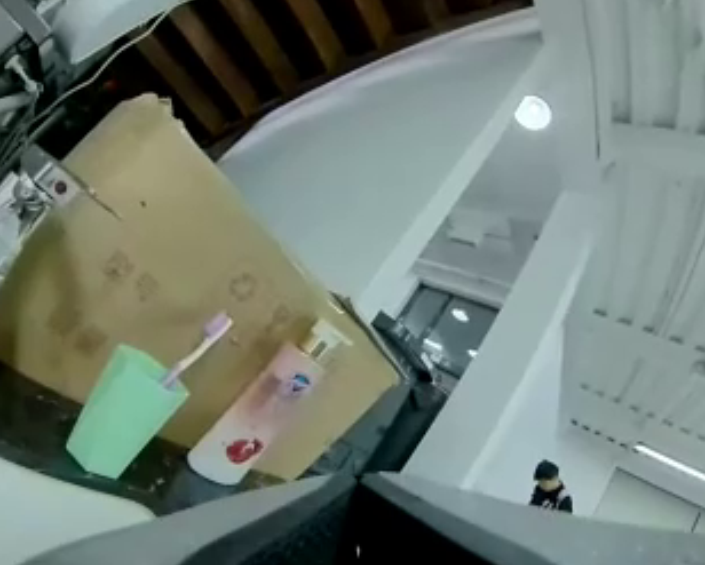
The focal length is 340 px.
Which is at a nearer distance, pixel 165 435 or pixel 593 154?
pixel 165 435

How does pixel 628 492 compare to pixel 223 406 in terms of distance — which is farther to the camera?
pixel 628 492

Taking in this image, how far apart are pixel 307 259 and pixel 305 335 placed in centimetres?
63.5

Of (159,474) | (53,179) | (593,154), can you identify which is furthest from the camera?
(593,154)

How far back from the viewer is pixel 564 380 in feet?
12.861

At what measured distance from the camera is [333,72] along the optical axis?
166.2 cm

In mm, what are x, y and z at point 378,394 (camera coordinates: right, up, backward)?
(45, -193, -574)

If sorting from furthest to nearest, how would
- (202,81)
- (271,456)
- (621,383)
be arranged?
(621,383) → (202,81) → (271,456)

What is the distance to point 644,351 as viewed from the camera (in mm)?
2739

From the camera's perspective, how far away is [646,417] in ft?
10.778

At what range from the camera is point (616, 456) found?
393.7 centimetres

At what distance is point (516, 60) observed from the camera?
128.0 cm

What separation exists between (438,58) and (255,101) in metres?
1.044

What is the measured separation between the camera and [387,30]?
1.531m

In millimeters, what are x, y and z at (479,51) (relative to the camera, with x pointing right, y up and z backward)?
(623, 1157, -1495)

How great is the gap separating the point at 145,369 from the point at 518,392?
1449 mm

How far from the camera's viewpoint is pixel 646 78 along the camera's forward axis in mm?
1276

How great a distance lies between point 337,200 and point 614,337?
3276mm

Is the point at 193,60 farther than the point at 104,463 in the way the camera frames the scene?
Yes

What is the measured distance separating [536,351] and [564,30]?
141.5 cm

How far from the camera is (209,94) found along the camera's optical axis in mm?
1845

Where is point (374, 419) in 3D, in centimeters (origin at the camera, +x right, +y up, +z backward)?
(7.9, -50.2, -120.0)

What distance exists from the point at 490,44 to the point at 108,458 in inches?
80.91
